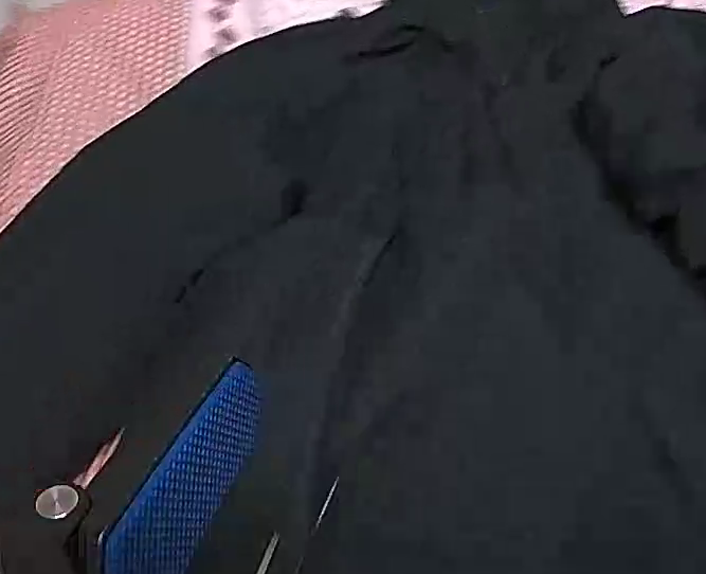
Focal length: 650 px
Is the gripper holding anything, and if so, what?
Nothing that can be seen.
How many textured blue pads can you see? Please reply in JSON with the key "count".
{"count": 1}
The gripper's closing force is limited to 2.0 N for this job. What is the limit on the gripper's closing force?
The closing force is limited to 2.0 N.
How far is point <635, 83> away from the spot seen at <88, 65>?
Point <635, 83> and the spot seen at <88, 65> are 44.7cm apart.
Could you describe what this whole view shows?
A large piece of black or very dark cloth, which looks like a garment, is spread out and fills most of the view. Pink and white patterned material shows behind it along the top and the upper left. Part of the gripper, with a textured blue pad and a round silver fastener, reaches in at the lower left.
